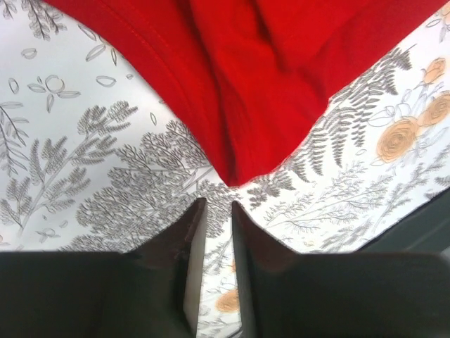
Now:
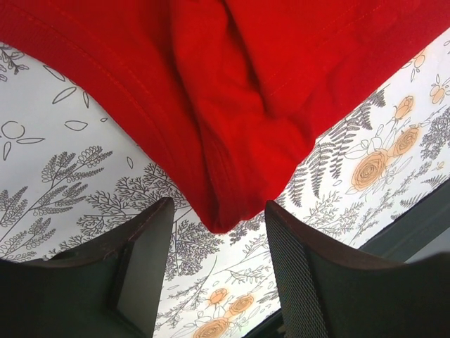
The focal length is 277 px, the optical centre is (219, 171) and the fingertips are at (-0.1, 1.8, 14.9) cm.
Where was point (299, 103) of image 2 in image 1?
[309, 55]
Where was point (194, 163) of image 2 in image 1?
[210, 117]
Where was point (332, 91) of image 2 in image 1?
[348, 48]
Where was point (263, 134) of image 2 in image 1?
[276, 90]
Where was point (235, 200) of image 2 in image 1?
[250, 155]
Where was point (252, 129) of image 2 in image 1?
[264, 85]
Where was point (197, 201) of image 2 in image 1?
[214, 156]
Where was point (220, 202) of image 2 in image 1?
[236, 158]
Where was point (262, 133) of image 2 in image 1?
[275, 88]
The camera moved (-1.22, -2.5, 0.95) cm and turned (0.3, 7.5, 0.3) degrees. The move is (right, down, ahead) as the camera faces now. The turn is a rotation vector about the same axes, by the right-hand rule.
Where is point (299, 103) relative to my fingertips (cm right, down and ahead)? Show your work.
Match in image 1: (309, 55)
Lens distortion: small
Without the rotation = (309, 55) rotated by (-0.3, -7.5, -0.3) degrees = (270, 60)
Disparity in y = 60 − 103 = -43 px
Pixels from centre = 60 − 171 = -111 px
Depth = (focal length × move down − pixels from centre × move ahead) ÷ disparity = (277 × (-2.5) − (-111) × 0.95) ÷ (-43) = (-692.5 − (-105.45)) ÷ (-43) = -587.05 ÷ (-43) = 13.7 cm
Right of the camera = (x − centre x) × depth ÷ focal length = (299 − 219) × 13.7 ÷ 277 = 4.0 cm
Down from the camera = (y − centre y) × depth ÷ focal length = (103 − 171) × 13.7 ÷ 277 = -3.4 cm
From the fingertips = (right, down, depth) − fingertips = (4.0, -3.4, 13.7) − (-0.1, 1.8, 14.9) = (4.1, -5.2, -1.2) cm
Between the fingers? no
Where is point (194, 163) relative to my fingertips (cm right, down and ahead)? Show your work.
Match in image 1: (210, 117)
Lens distortion: small
Without the rotation = (210, 117) rotated by (-0.3, -7.5, -0.3) degrees = (173, 118)
Disparity in y = 118 − 163 = -45 px
Pixels from centre = 118 − 171 = -53 px
Depth = (focal length × move down − pixels from centre × move ahead) ÷ disparity = (277 × (-2.5) − (-53) × 0.95) ÷ (-45) = (-692.5 − (-50.35)) ÷ (-45) = -642.15 ÷ (-45) = 14.3 cm
Right of the camera = (x − centre x) × depth ÷ focal length = (194 − 219) × 14.3 ÷ 277 = -1.3 cm
Down from the camera = (y − centre y) × depth ÷ focal length = (163 − 171) × 14.3 ÷ 277 = -0.4 cm
From the fingertips = (right, down, depth) − fingertips = (-1.3, -0.4, 14.3) − (-0.1, 1.8, 14.9) = (-1.2, -2.2, -0.6) cm
Between the fingers? no
